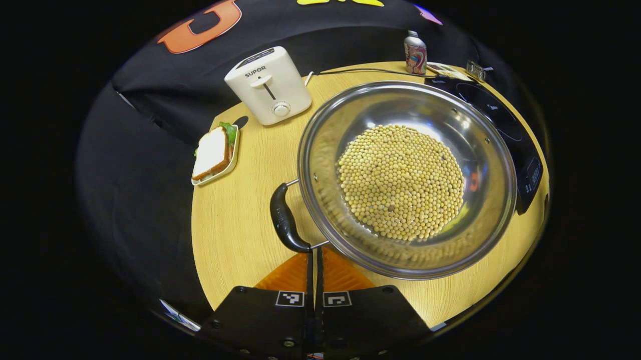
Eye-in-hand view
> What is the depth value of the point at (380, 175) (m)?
The depth of the point at (380, 175) is 0.189 m.
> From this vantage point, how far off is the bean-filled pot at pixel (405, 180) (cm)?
Relative to the camera, the bean-filled pot at pixel (405, 180) sits at a depth of 17.8 cm.
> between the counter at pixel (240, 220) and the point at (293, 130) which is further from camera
Between the counter at pixel (240, 220) and the point at (293, 130), the object deeper in the scene is the point at (293, 130).
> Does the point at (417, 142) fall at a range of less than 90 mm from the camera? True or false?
False
